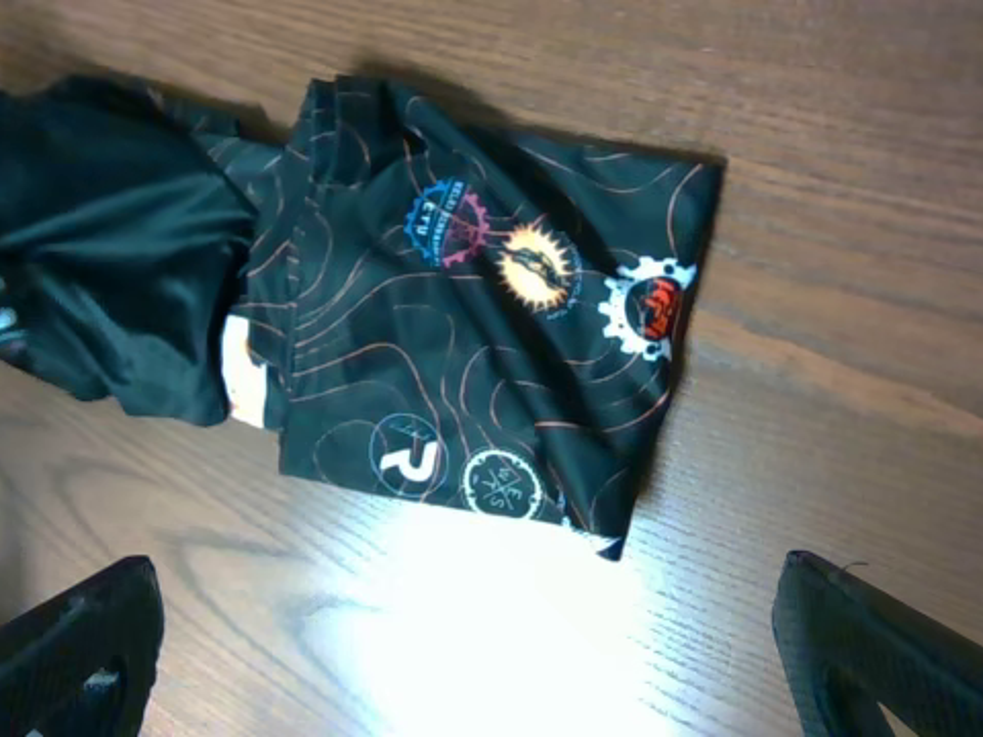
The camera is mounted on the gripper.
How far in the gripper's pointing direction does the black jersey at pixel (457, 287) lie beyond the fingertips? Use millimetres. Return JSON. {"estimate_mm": 228}
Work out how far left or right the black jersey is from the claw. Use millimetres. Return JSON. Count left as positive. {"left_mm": 4}
